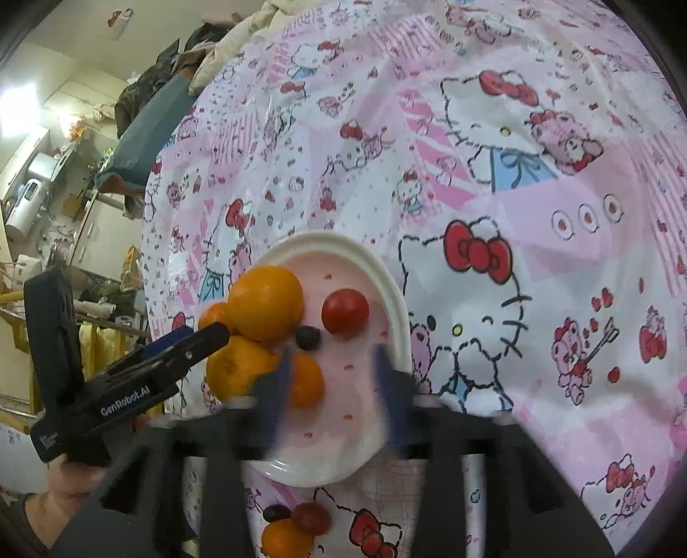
Q: closer one? the spot at pixel <495, 213> / the spot at pixel <420, 401>
Use a full sentence.
A: For the spot at pixel <495, 213> versus the spot at pixel <420, 401>, closer to the camera is the spot at pixel <420, 401>.
Q: how far away is the plate at <387, 283> from the camera in this shot
Give it in centimetres. Use a full sentence.
A: Relative to the camera, the plate at <387, 283> sits at a depth of 15.8 cm.
Q: As seen in the photo, which lies farther from the camera: the dark blueberry at <308, 338> or the spot at pixel <141, 115>? Use a full sentence.
A: Between the dark blueberry at <308, 338> and the spot at pixel <141, 115>, the greater distance from the camera belongs to the spot at pixel <141, 115>.
Q: If I'm looking through this camera, how far away is the tomato at <345, 311>? Give it in centimetres. Use a full sentence.
A: The distance between the lens and the tomato at <345, 311> is 16.9 cm.
Q: How far off is the small orange at <307, 380> from whoever took this picture? Give it in centimetres. Use a full sentence.
A: From the viewpoint of this photo, the small orange at <307, 380> is 17.1 cm away.
Q: camera to the spot at pixel <182, 109> distance pls
Give it in centimetres. Use a full sentence.
A: The spot at pixel <182, 109> sits 49.0 cm from the camera.
